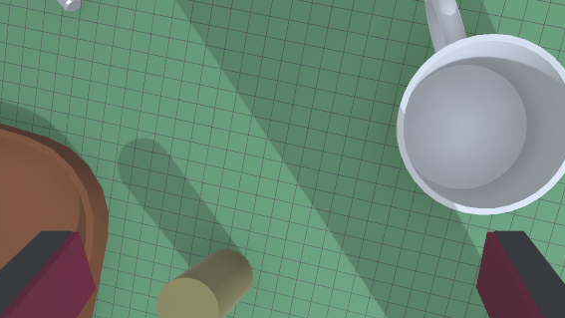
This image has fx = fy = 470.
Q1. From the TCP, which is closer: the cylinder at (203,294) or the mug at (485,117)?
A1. Closest is the cylinder.

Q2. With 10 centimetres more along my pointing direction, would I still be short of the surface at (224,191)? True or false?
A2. true

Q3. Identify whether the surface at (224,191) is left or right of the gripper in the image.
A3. That's left.

